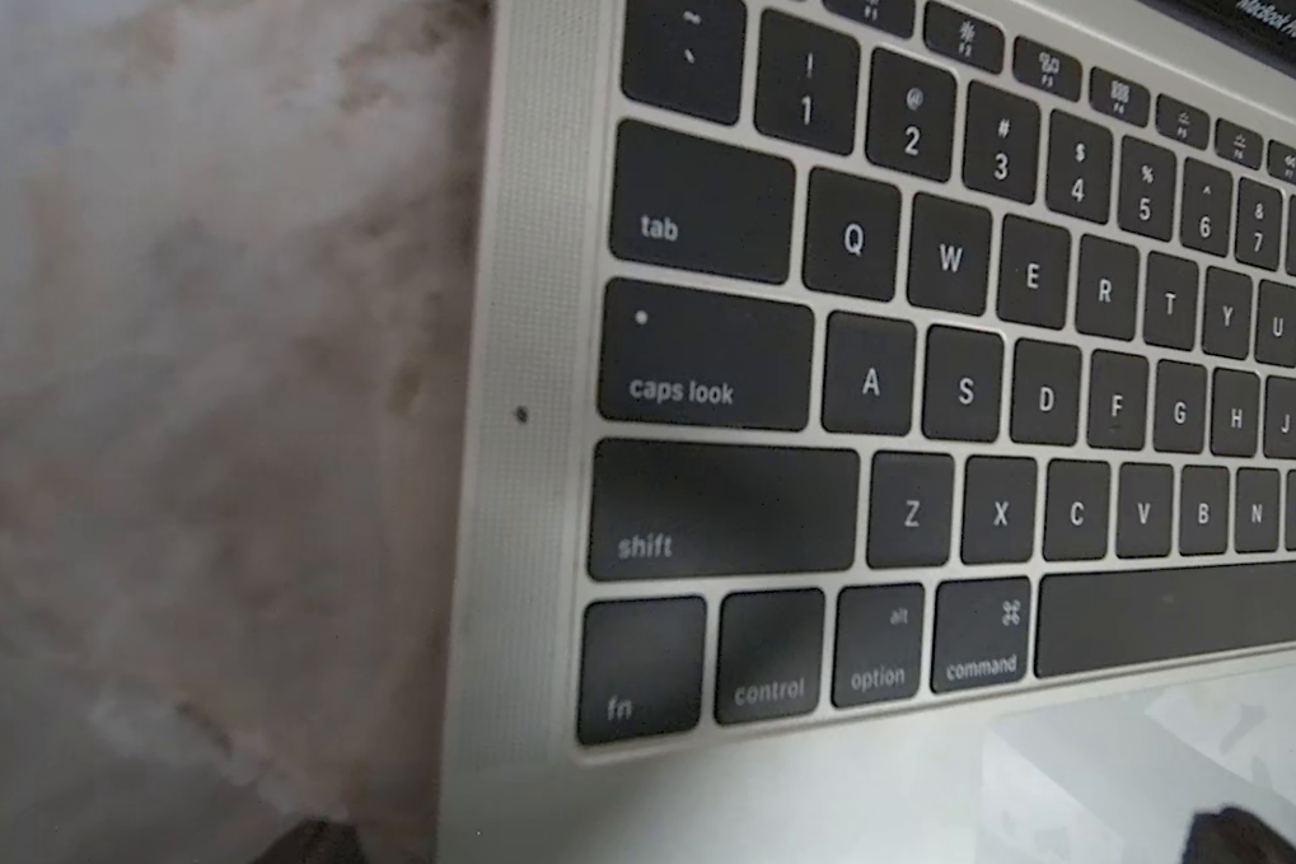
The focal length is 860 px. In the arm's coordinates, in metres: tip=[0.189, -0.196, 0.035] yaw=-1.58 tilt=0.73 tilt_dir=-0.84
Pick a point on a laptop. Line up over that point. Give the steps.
Laptop: at (1037, 92)
Spot straight below the gripper: (698, 790)
Gap right in the picture ≈ 0.062 m
Gap up in the picture ≈ 0.093 m
Picture right, in the arm's axes = (cos(yaw), sin(yaw)) = (cos(-1.58), sin(-1.58)) = (-0.009, -1.000)
Picture up, in the arm's axes = (-sin(yaw), cos(yaw)) = (1.000, -0.009)
Move = gap right × picture right + gap up × picture up = 0.062 × (-0.009, -1.000) + 0.093 × (1.000, -0.009) = (0.092, -0.063) m
New position = tip + move = (0.189, -0.196) + (0.092, -0.063) = (0.281, -0.259) m
Distance to move = √(0.092² + (-0.063)²) = 0.112 m
Lined up before moving (within 0.02 m)? 0.112 ≥ 0.02, so no
